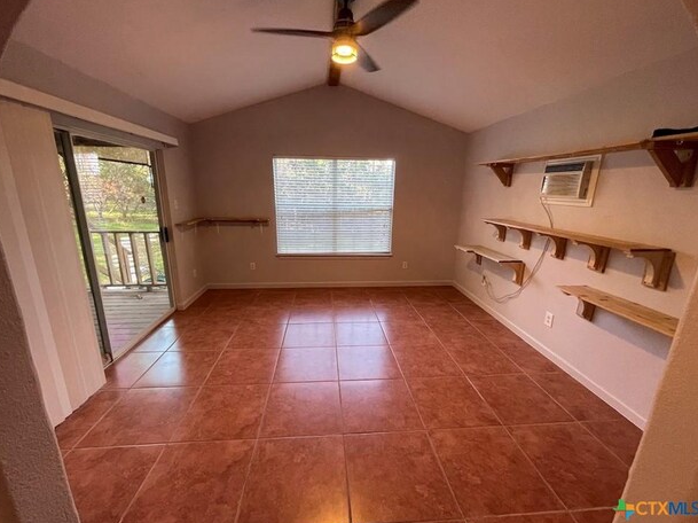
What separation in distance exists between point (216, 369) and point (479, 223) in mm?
3445

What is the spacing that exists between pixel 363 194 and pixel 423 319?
1957mm

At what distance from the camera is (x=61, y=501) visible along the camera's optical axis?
0.65 m

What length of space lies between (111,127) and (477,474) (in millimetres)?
3429

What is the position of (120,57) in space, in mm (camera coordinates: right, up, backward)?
(-1574, 1405, -2080)

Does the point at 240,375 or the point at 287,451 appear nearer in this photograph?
the point at 287,451

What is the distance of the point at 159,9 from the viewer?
1.74 meters

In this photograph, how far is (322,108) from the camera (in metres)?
3.99

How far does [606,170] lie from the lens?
2063 mm

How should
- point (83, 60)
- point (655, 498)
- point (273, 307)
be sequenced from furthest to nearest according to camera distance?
point (273, 307) → point (83, 60) → point (655, 498)

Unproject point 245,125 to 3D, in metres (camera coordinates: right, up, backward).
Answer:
(-1.36, 1.79, -3.97)

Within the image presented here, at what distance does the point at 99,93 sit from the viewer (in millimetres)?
2267

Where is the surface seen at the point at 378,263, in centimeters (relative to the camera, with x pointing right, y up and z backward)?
(45, -3, -456)

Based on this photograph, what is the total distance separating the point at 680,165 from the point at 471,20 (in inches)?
57.5

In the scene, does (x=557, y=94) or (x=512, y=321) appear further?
(x=512, y=321)

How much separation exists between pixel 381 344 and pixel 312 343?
2.17 ft

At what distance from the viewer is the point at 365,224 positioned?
14.6 feet

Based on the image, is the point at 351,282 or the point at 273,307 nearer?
the point at 273,307

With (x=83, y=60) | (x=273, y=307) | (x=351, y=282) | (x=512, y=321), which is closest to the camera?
(x=83, y=60)

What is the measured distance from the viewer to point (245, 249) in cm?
438

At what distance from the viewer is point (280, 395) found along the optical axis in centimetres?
218

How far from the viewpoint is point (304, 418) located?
1957mm

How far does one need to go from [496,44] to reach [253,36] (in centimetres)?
178
